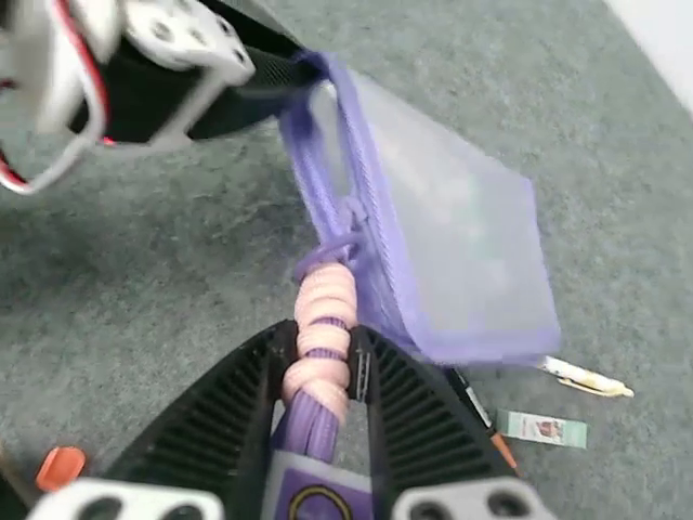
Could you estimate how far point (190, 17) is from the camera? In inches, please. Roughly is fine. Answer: About 5 inches from the camera.
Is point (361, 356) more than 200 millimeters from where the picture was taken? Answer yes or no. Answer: no
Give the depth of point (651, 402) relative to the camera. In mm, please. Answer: About 358 millimeters.
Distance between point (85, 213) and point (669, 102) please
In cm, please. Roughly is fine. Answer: Best guess: 47 centimeters.
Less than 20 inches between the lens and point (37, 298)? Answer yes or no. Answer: yes
